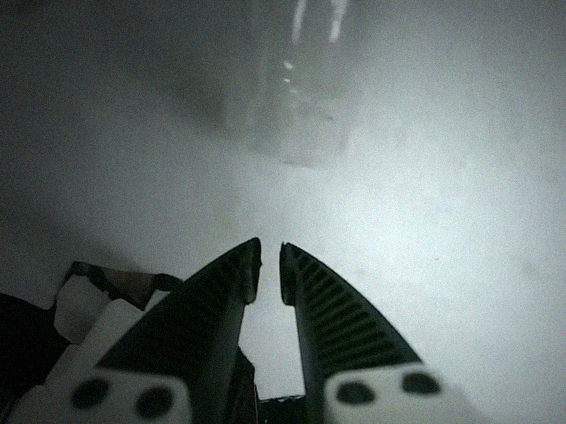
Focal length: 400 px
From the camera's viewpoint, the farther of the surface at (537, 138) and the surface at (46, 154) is the surface at (46, 154).
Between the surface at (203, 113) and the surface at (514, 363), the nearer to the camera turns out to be the surface at (203, 113).
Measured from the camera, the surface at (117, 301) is 226 mm away.
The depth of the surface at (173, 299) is 104 mm.
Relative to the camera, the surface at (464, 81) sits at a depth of 126 mm.
